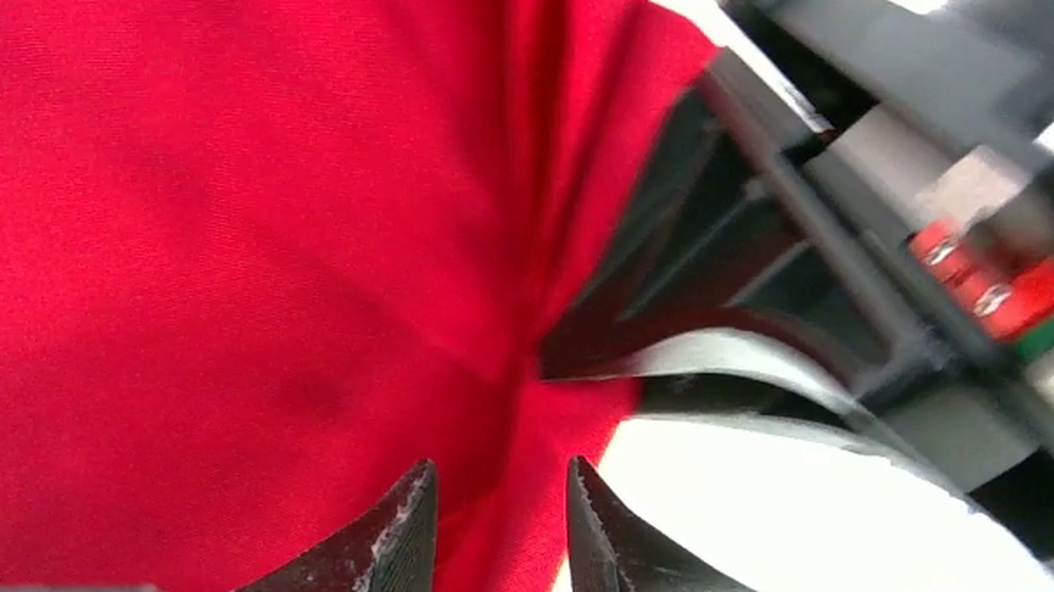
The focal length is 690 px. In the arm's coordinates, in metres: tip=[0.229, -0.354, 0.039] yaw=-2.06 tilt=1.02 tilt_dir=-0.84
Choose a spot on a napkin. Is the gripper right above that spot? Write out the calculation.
Napkin: pixel (196, 223)
Going straight down, the gripper lands at: (444, 461)
Gap right in the picture ≈ -0.058 m
Gap up in the picture ≈ 0.052 m
Picture right, in the arm's axes = (cos(yaw), sin(yaw)) = (cos(-2.06), sin(-2.06)) = (-0.470, -0.883)
Picture up, in the arm's axes = (-sin(yaw), cos(yaw)) = (0.883, -0.470)
Move = gap right · picture right + gap up · picture up = -0.058 · (-0.470, -0.883) + 0.052 · (0.883, -0.470) = (0.073, 0.027) m
Target = tip + move = (0.229, -0.354) + (0.073, 0.027) = (0.302, -0.327) m
Distance to move = √(0.073² + 0.027²) = 0.078 m
Lined up (within 0.02 m)? 0.078 ≥ 0.02, so no
